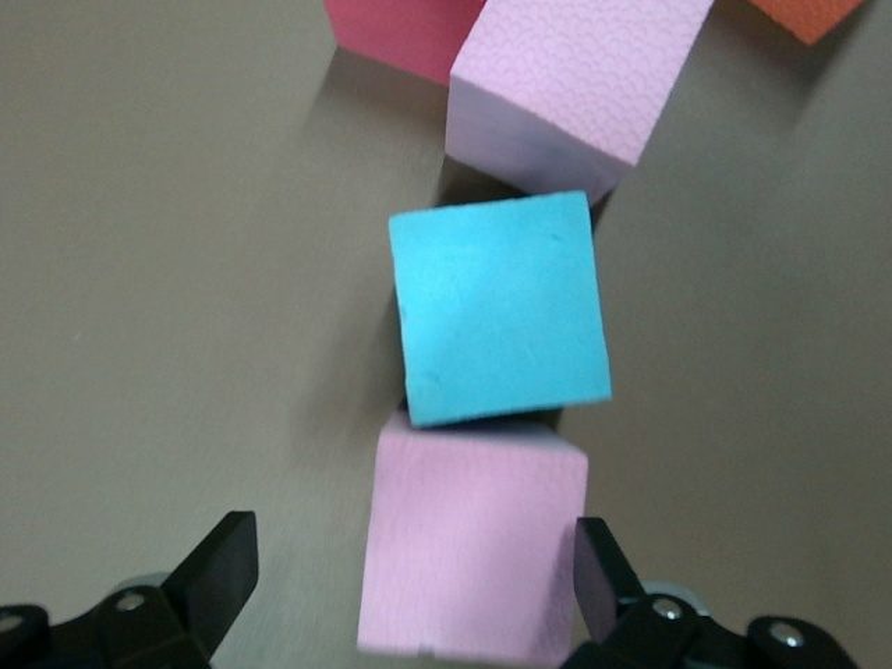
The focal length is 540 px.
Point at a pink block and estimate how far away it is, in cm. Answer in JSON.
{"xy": [562, 84], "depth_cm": 15.5}
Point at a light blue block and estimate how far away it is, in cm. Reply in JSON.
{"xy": [496, 282], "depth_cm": 15.7}
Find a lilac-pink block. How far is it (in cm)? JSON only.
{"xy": [478, 502], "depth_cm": 15.1}
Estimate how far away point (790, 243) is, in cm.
21.7
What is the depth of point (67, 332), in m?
0.214
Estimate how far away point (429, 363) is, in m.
0.156
